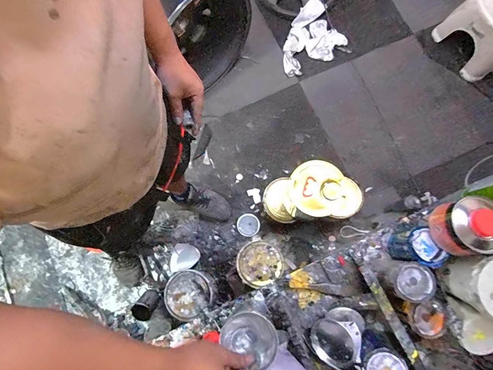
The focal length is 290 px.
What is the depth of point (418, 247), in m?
0.564
